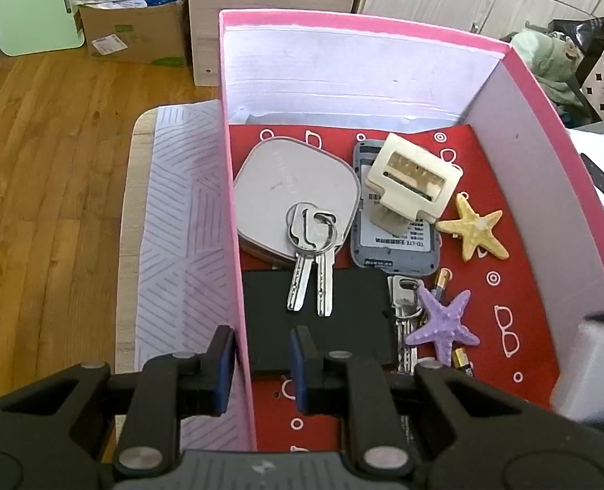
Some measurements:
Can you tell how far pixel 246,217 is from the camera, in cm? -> 23.7 centimeters.
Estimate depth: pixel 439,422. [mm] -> 74 millimeters.
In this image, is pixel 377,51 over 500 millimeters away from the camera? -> Nope.
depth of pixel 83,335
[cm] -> 87.4 centimeters.
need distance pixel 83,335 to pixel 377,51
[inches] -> 35.7 inches.
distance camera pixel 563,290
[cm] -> 22.8 centimeters.
